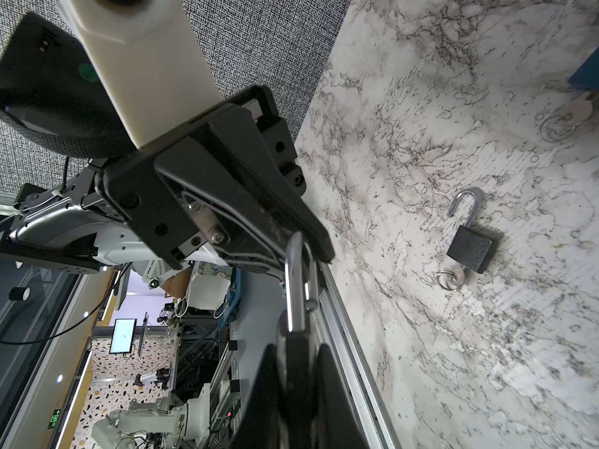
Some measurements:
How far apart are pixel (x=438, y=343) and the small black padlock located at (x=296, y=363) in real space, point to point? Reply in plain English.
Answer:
About 21.9 centimeters, straight-line.
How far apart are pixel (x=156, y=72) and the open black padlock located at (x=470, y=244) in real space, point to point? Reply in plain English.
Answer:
About 24.2 centimeters, straight-line.
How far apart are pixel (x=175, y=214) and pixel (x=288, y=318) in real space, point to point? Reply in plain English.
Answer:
About 8.9 centimeters, straight-line.
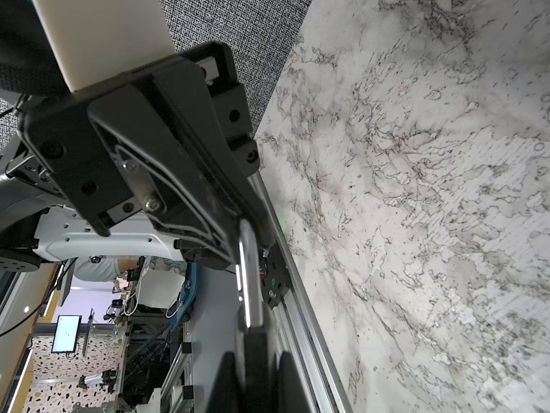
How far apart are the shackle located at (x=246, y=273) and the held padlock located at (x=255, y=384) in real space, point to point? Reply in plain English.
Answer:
About 2.8 centimeters, straight-line.
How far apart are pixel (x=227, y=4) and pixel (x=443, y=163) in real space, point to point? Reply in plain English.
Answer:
About 50.9 centimeters, straight-line.
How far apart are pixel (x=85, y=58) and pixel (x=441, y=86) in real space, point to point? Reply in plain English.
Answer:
About 27.7 centimeters, straight-line.
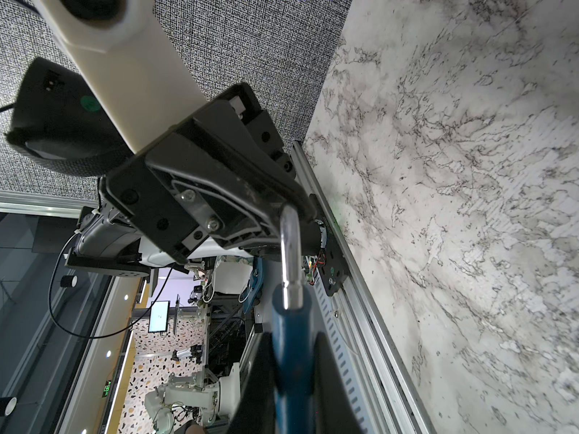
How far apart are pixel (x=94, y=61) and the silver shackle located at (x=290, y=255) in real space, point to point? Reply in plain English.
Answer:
About 11.3 centimeters, straight-line.
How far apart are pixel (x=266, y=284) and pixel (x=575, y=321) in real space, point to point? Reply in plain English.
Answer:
About 70.6 centimeters, straight-line.
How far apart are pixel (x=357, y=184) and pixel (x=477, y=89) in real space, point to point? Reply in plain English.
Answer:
About 19.1 centimeters, straight-line.
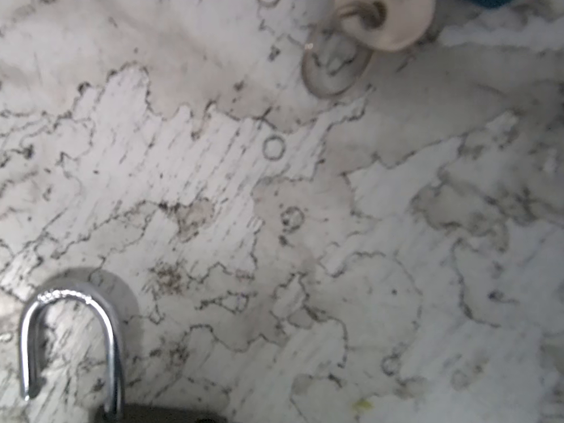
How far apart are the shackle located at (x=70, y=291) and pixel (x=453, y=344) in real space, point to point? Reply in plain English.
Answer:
About 9.4 centimeters, straight-line.
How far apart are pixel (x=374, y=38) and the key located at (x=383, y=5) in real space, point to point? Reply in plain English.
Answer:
About 0.6 centimeters, straight-line.
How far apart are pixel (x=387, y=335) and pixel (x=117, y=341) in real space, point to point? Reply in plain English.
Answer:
About 6.6 centimeters, straight-line.
